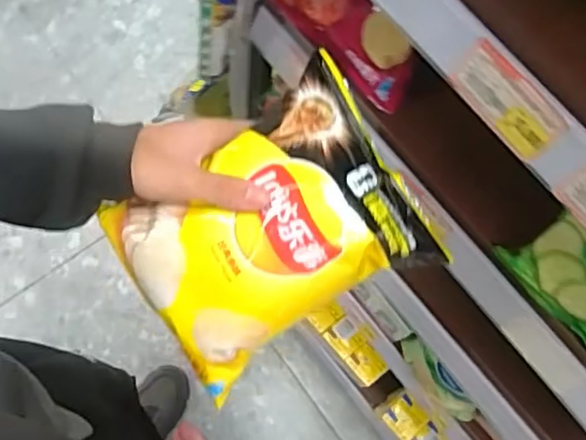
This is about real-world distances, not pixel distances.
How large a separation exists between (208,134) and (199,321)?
0.127 metres

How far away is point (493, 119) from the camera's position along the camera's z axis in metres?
0.364

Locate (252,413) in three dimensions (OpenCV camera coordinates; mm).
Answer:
(-91, 429, 1351)

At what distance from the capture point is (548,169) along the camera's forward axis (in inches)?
13.89

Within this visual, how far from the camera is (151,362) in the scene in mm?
1368

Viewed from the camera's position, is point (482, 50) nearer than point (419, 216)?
Yes

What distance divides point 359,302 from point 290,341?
442mm

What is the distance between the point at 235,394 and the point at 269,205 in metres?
1.037

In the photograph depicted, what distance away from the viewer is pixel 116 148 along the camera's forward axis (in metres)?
0.429

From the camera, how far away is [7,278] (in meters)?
1.378

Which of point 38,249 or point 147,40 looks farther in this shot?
point 147,40

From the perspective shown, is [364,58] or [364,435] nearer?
[364,58]

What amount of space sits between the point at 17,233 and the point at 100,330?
0.307m

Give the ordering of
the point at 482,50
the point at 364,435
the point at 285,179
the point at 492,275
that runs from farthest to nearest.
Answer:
the point at 364,435 → the point at 492,275 → the point at 285,179 → the point at 482,50

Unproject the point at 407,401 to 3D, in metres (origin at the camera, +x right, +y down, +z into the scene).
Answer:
(0.209, 0.332, 1.114)

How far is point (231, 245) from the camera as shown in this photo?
40.6 centimetres

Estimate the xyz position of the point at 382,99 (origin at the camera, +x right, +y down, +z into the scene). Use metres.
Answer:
(0.081, -0.108, 0.547)

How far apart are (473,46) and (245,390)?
1135mm

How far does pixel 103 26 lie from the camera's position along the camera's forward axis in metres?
1.619

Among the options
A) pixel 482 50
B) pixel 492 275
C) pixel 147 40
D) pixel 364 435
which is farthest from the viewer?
pixel 147 40

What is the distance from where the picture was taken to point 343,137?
0.406 m

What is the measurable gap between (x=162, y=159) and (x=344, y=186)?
0.122 m

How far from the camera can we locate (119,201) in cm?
44.2
